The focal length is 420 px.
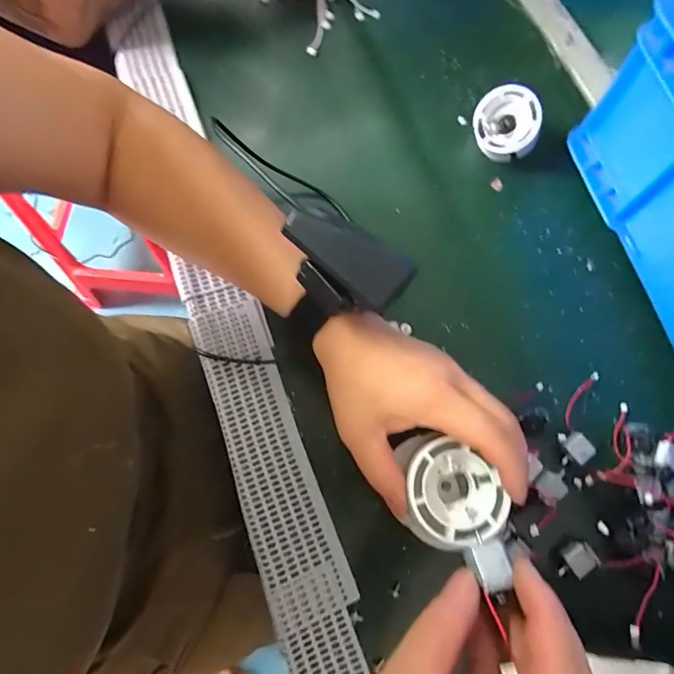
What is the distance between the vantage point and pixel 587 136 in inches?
13.37

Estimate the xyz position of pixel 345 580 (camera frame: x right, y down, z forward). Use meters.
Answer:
(0.007, 0.162, 0.279)

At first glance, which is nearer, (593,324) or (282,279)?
(282,279)

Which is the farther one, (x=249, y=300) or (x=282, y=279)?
(x=249, y=300)

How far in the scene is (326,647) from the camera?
0.876 feet

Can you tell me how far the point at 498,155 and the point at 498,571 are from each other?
33.3 centimetres

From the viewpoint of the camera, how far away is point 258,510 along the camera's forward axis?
291mm

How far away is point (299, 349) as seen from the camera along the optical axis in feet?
1.276

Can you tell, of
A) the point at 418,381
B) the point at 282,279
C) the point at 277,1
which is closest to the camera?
the point at 418,381

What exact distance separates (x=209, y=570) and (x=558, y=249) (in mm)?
398

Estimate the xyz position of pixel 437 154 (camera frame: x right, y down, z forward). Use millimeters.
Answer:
(98, -175, 392)

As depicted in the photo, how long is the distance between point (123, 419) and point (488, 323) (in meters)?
0.264

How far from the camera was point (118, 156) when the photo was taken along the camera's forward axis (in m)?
0.260

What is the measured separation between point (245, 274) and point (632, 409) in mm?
303

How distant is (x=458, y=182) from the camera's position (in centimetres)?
37.8

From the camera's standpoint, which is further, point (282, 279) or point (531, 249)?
point (531, 249)

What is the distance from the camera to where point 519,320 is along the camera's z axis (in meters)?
0.331

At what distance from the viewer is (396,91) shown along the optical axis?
0.418 m

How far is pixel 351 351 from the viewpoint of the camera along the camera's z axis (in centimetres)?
22.3

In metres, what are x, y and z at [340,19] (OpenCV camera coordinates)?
(0.005, -0.335, 0.440)

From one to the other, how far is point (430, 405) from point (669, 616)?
25.1 cm

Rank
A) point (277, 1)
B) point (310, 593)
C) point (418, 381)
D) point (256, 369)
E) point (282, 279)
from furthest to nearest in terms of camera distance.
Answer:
1. point (277, 1)
2. point (256, 369)
3. point (310, 593)
4. point (282, 279)
5. point (418, 381)

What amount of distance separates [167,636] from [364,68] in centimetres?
53.0
